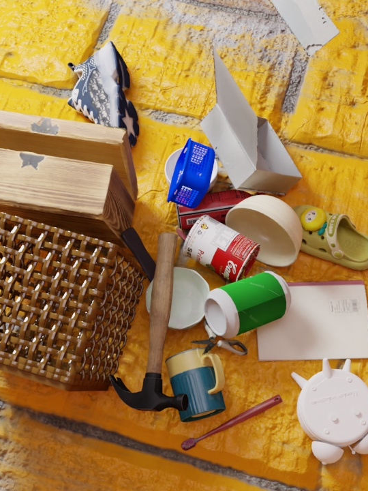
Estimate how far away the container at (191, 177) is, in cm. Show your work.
Edges: (205, 145), (179, 204)
Physical span across the view ≈ 12.0 cm
Span in pixels = √((205 - 179)² + (204 - 145)²) = 64 px
Focal length ≈ 630 px
Distance = focal length · physical span / span in pixels = 630 · 12.0 / 64 = 118.1 cm
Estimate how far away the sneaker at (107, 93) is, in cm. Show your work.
Edges: (109, 41), (131, 145)
Physical span across the view ≈ 22.3 cm
Span in pixels = √((131 - 109)² + (145 - 41)²) = 106 px
Distance = focal length · physical span / span in pixels = 630 · 22.3 / 106 = 132.5 cm
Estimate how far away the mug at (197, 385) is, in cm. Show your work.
Edges: (189, 349), (208, 417)
Physical span across the view ≈ 11.8 cm
Span in pixels = √((208 - 189)² + (417 - 349)²) = 71 px
Distance = focal length · physical span / span in pixels = 630 · 11.8 / 71 = 104.7 cm
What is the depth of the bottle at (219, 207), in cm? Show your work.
Edges: (176, 210), (253, 194)
Physical span across the view ≈ 15.2 cm
Span in pixels = √((253 - 176)² + (210 - 194)²) = 79 px
Distance = focal length · physical span / span in pixels = 630 · 15.2 / 79 = 121.2 cm
